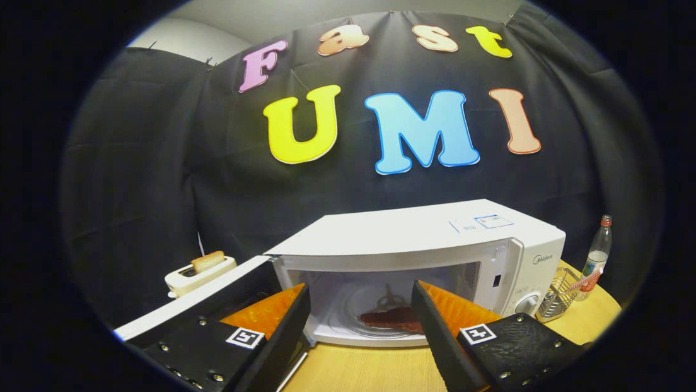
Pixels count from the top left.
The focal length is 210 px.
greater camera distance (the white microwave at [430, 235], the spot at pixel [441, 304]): the white microwave at [430, 235]
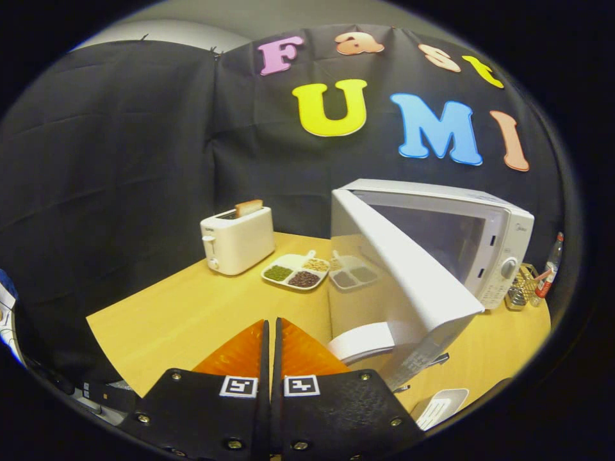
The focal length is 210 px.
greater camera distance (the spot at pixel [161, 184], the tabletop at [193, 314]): the spot at pixel [161, 184]
